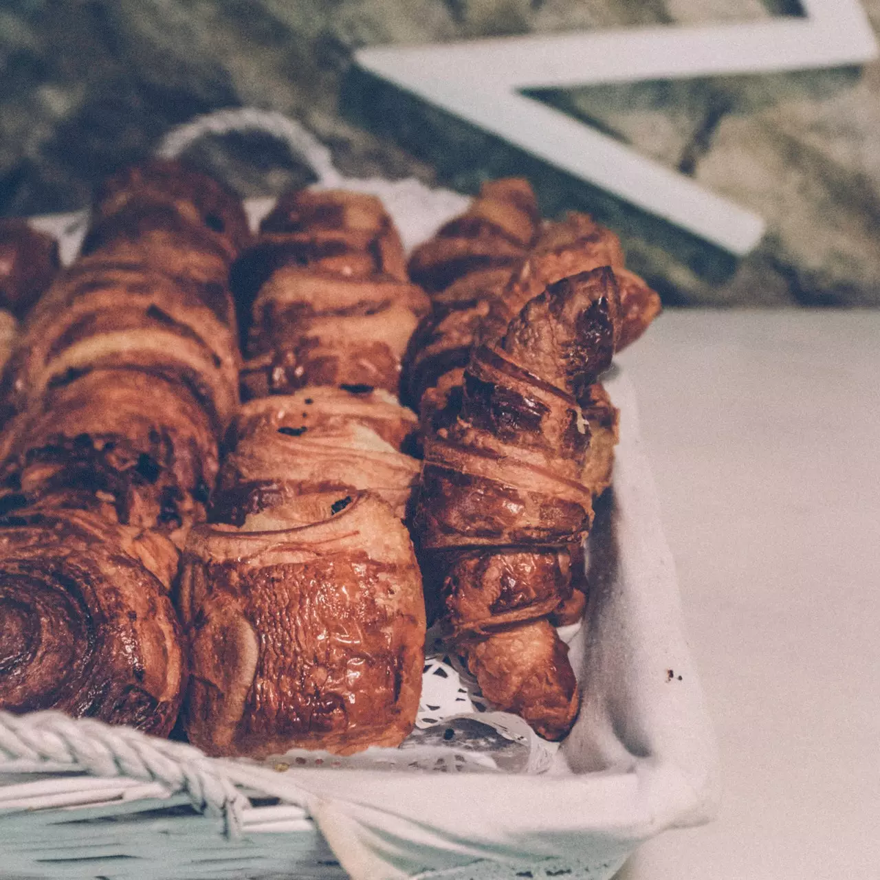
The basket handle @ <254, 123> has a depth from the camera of 77 cm.
